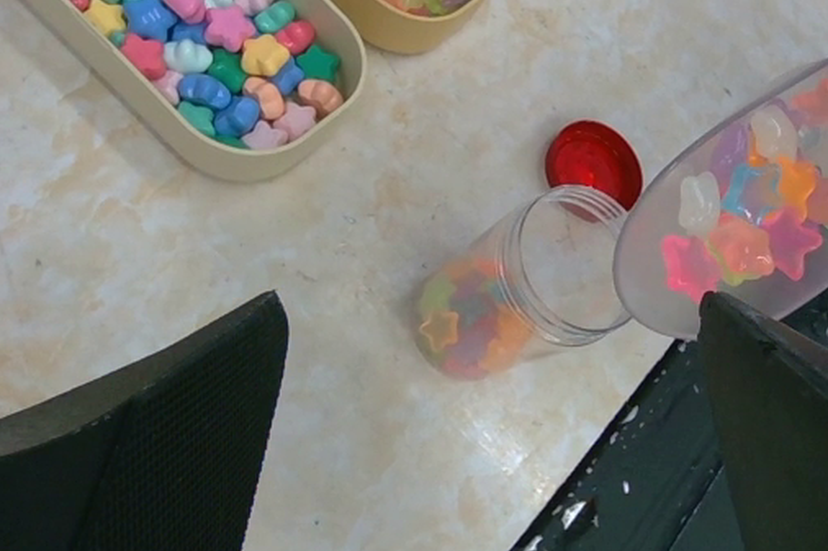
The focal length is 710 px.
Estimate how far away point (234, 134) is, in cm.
34.3
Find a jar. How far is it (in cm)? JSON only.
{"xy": [517, 301], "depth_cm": 27.1}
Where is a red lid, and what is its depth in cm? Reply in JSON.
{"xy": [589, 161], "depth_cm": 44.6}
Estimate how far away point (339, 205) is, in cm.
37.1
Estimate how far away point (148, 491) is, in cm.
8.8
